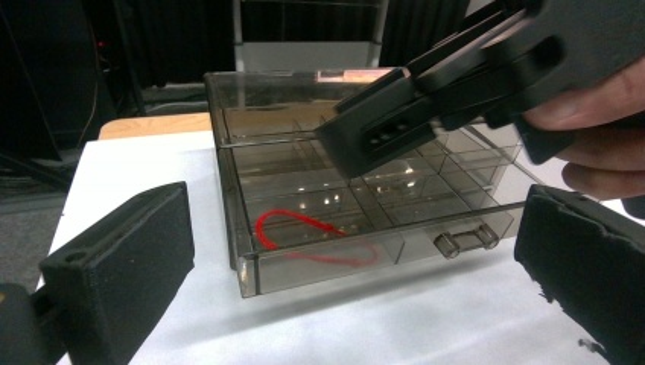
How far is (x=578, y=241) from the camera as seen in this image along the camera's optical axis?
0.222 ft

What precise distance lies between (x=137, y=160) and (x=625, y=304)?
0.380 m

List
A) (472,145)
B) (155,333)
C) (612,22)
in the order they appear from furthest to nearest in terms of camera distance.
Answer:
(472,145) > (155,333) > (612,22)

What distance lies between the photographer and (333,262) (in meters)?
0.154

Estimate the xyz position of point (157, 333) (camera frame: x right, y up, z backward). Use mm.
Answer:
(-101, -92, -200)

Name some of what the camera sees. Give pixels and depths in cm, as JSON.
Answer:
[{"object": "latch", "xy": [460, 238], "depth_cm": 17.2}, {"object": "box", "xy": [343, 189], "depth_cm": 23.4}]

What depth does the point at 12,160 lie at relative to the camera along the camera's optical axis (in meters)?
1.036

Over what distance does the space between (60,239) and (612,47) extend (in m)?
0.336

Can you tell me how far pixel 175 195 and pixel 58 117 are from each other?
4.909 feet

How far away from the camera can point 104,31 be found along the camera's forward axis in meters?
1.280

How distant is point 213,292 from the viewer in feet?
0.741

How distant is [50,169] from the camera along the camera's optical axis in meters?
1.125

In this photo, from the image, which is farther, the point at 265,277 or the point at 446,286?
the point at 446,286

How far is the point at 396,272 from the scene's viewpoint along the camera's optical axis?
0.254 m

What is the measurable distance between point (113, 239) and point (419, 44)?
8.614 ft

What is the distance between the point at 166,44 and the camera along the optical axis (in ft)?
6.132

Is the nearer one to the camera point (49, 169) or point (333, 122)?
point (333, 122)

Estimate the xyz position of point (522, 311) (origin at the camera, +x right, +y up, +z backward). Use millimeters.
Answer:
(144, -92, -235)
